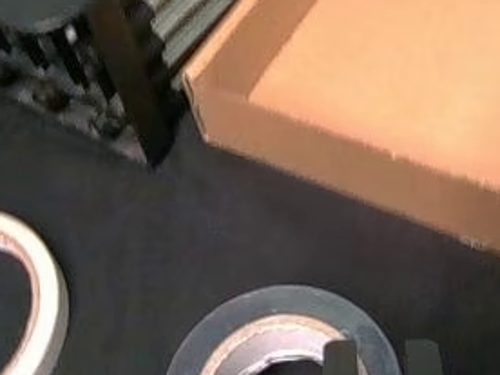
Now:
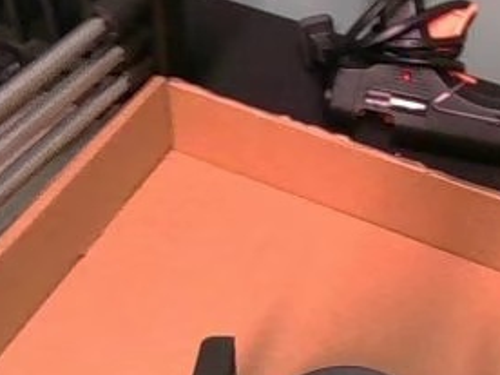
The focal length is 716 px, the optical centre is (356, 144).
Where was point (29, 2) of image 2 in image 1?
out of view
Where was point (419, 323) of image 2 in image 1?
out of view
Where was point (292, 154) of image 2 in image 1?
out of view
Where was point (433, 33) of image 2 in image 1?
out of view
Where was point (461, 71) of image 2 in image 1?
out of view
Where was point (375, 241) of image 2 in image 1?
out of view
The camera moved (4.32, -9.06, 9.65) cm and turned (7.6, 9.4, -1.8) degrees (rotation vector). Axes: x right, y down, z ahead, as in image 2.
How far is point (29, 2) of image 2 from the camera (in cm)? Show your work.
Same point in image 1: out of view, so can't triangulate
Depth: about 31.8 cm
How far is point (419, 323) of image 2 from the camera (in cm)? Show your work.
Same point in image 1: out of view, so can't triangulate
Depth: about 26.9 cm
